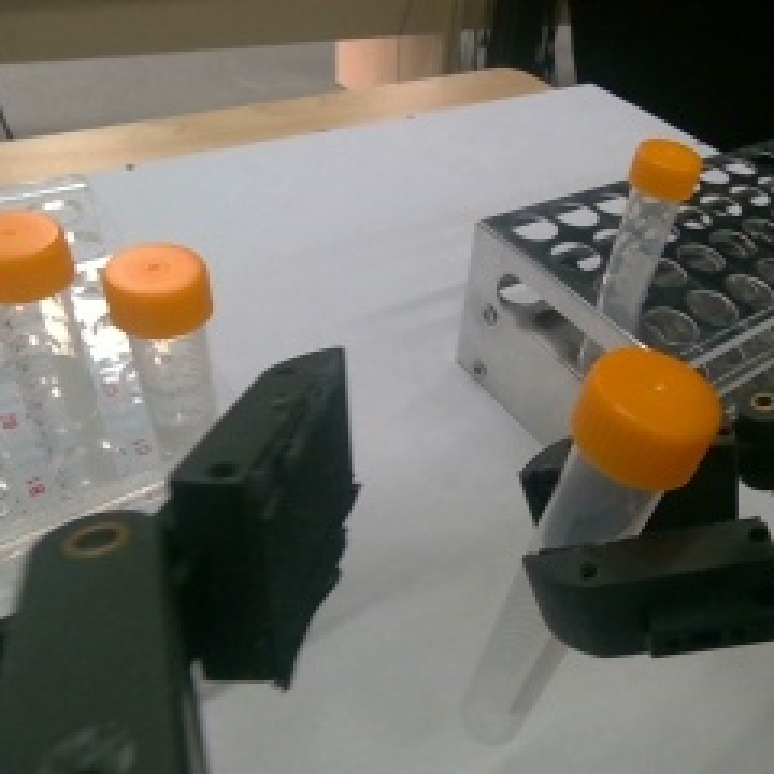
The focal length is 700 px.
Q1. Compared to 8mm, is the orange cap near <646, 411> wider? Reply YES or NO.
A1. YES

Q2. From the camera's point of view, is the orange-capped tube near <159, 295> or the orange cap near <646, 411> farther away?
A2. the orange-capped tube

